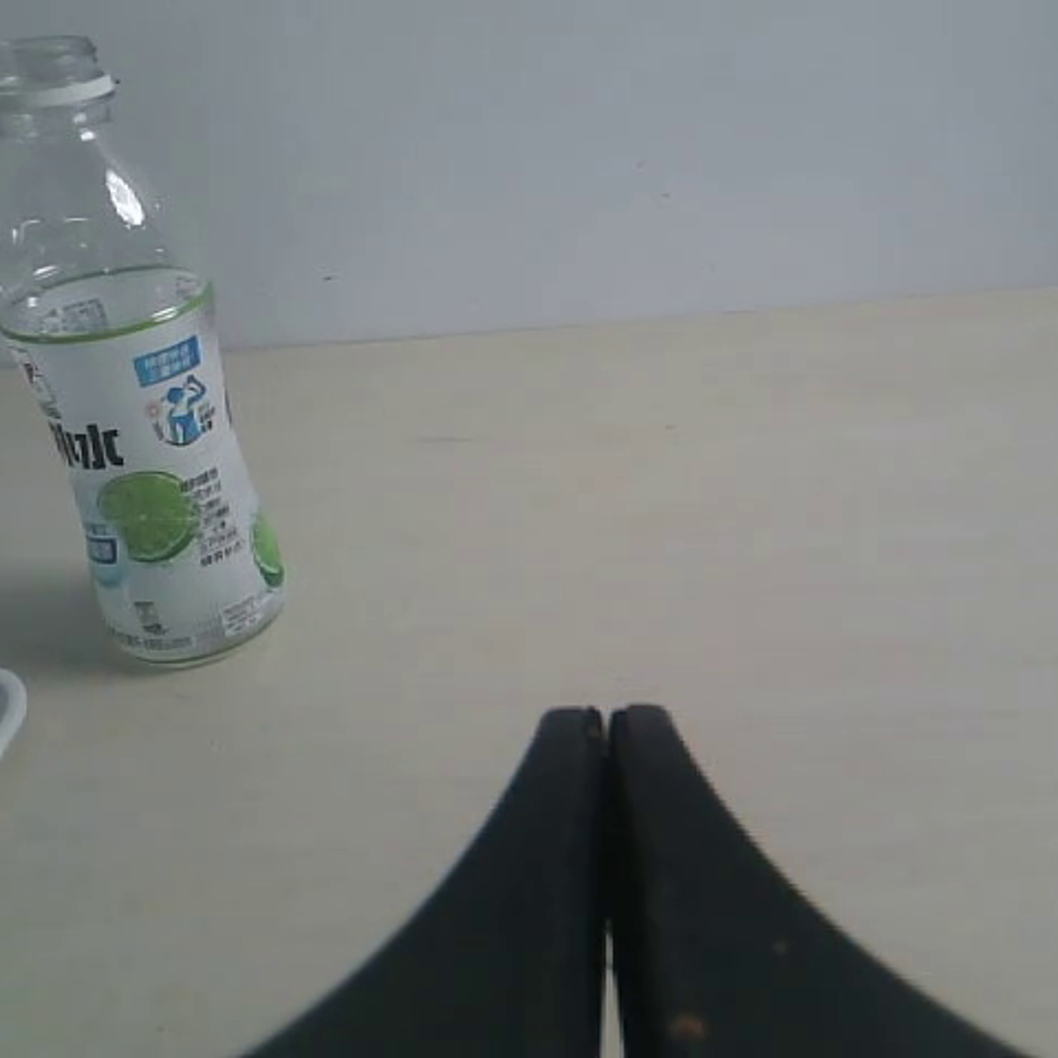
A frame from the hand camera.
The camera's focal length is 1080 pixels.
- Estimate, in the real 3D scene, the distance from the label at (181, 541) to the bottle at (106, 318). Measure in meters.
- Taking depth into account, the label at (181, 541) and the bottle at (106, 318) are 0.09 m apart.
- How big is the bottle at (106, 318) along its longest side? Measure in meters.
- The longest visible dimension of the bottle at (106, 318) is 0.23 m.
